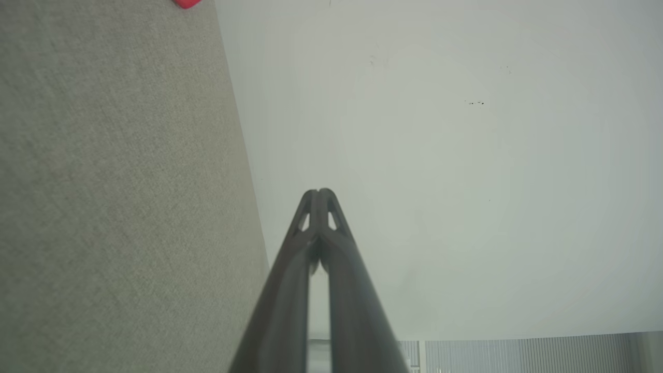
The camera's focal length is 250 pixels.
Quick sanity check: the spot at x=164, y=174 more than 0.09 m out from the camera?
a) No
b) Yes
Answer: b)
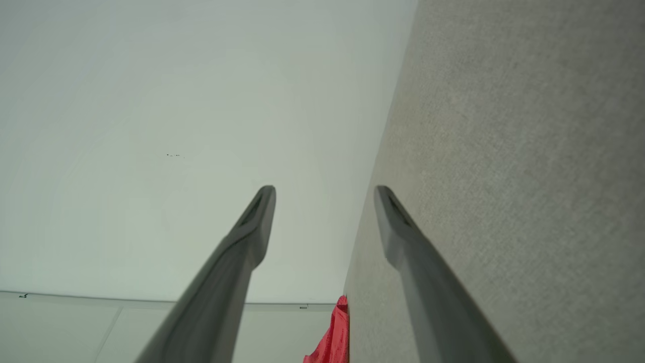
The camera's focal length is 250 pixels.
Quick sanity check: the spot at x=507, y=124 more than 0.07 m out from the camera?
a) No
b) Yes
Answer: b)
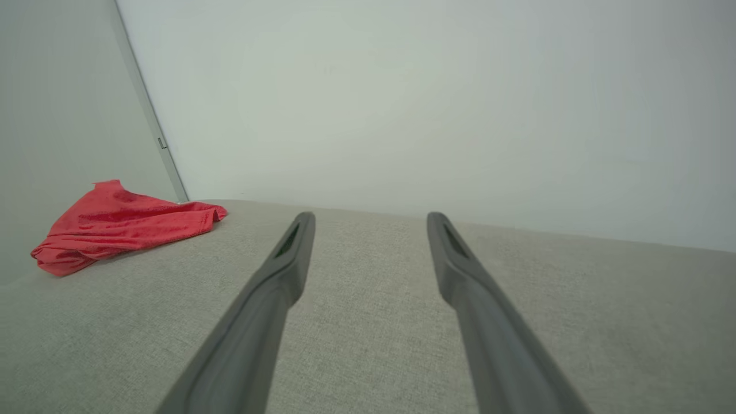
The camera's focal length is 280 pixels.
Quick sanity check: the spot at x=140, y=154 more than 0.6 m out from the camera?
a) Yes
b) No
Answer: a)
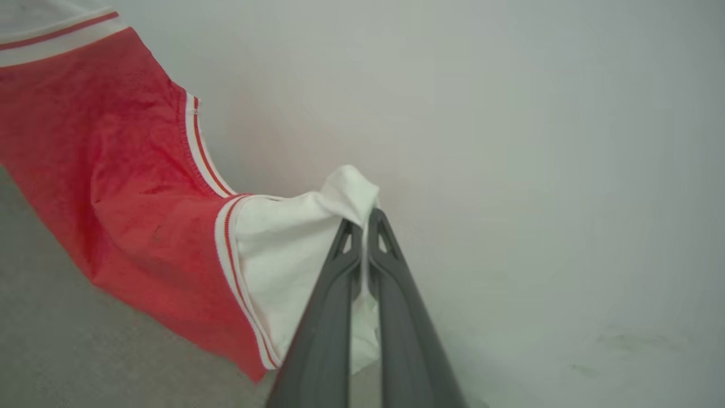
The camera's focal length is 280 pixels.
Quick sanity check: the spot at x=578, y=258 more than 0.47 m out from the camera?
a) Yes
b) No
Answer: b)
